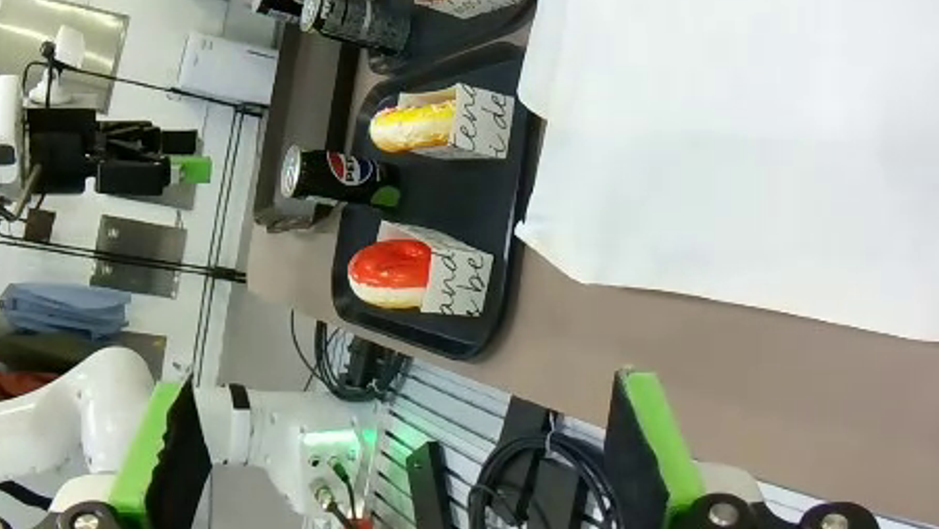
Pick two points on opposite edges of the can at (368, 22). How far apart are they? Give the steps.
Physical size ≈ 11.6 cm
Edge pixels: (302, 5), (408, 33)
Apparent size = √((408 − 302)² + (33 − 5)²) = 110 px
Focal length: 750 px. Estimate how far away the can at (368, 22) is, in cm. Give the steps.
Depth = focal length × physical size ÷ apparent size = 750 × 11.6 ÷ 110 = 79.1 cm
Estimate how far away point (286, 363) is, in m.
3.429
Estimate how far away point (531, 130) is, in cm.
57.6
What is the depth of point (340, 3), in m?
0.752
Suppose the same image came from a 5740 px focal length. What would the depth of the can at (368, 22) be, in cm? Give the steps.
Depth = focal length × physical size ÷ apparent size = 5740 × 11.6 ÷ 110 = 605.3 cm
